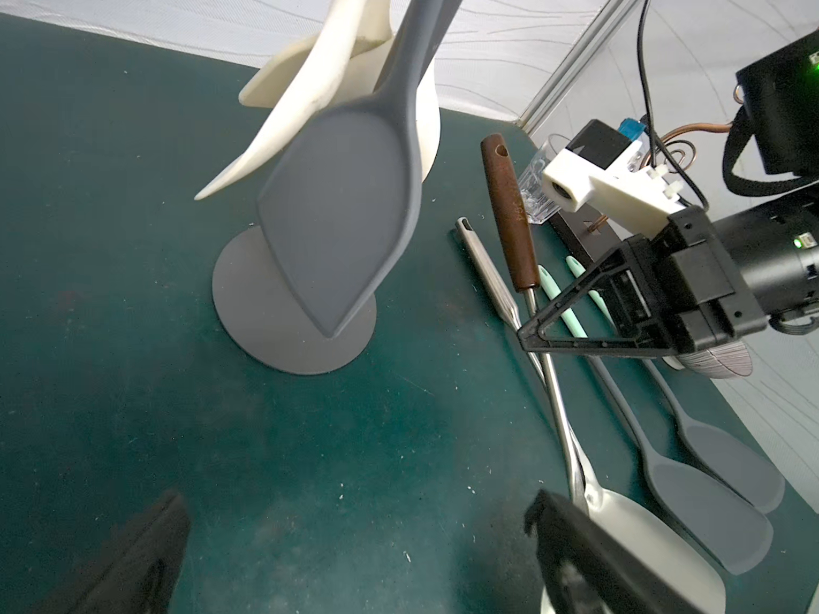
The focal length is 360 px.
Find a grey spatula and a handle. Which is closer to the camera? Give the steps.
Grey spatula: pixel (339, 199), depth ≈ 16.2 cm
Handle: pixel (503, 190), depth ≈ 27.1 cm
Compare the depths: 16.2 < 27.1
Closer to the camera: grey spatula
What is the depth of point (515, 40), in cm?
56.8
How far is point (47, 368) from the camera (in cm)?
20.7
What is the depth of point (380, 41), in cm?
18.4
